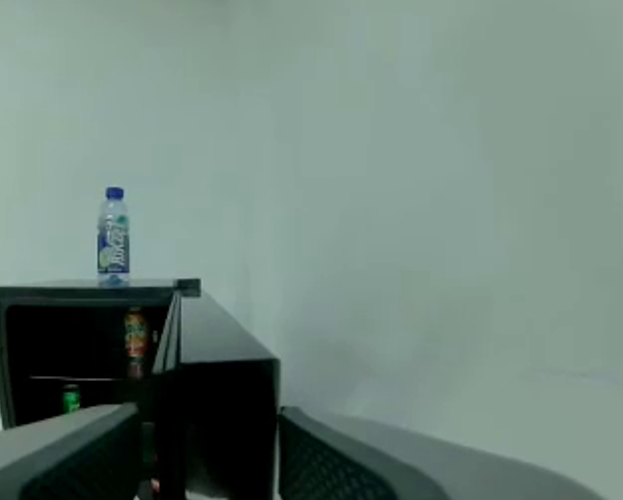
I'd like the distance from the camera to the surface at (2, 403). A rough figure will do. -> approx. 0.30 meters
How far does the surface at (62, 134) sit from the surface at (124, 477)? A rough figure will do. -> approx. 0.98 meters
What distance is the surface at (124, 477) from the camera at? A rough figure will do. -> approx. 0.07 meters
